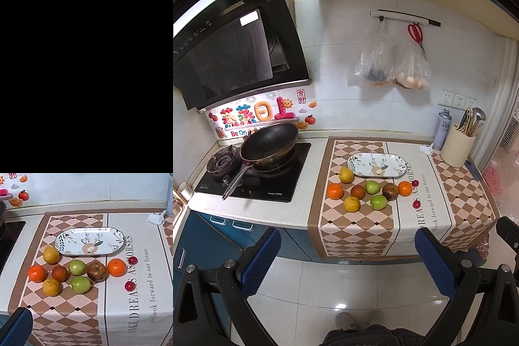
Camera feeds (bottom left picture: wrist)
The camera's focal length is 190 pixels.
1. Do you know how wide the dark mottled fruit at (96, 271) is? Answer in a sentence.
The span of the dark mottled fruit at (96, 271) from edge to edge is 6.4 centimetres.
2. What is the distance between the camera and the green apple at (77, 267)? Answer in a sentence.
The estimated depth of the green apple at (77, 267) from the camera is 62.7 centimetres.
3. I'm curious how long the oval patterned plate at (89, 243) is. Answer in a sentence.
The longest measurement of the oval patterned plate at (89, 243) is around 28.8 centimetres.
